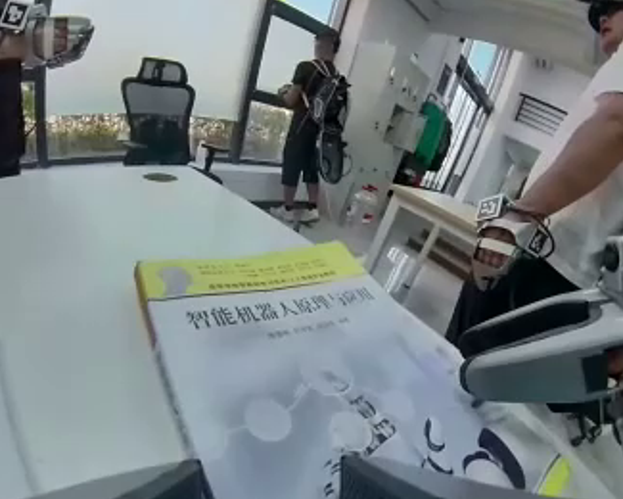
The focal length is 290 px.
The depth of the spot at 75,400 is 9.3cm.
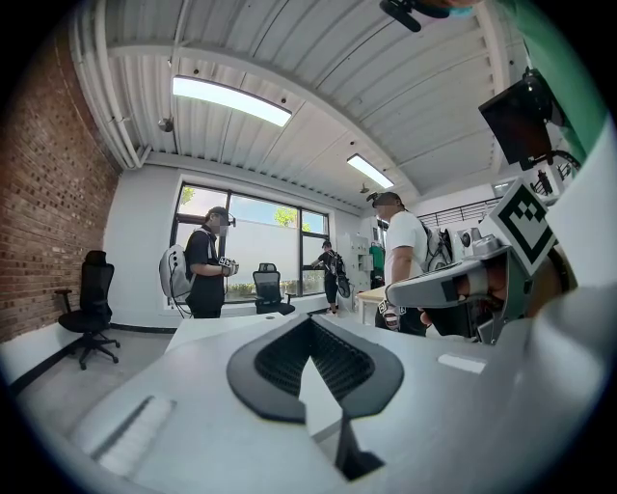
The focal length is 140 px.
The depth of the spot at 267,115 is 113.0cm.
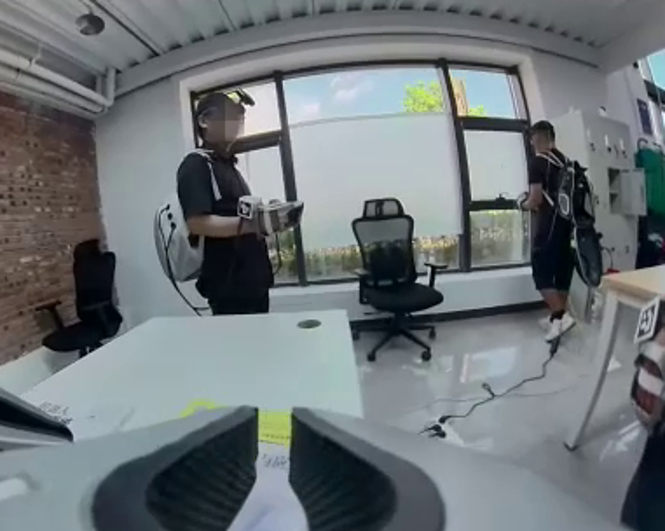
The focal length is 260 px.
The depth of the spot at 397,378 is 159.2cm.
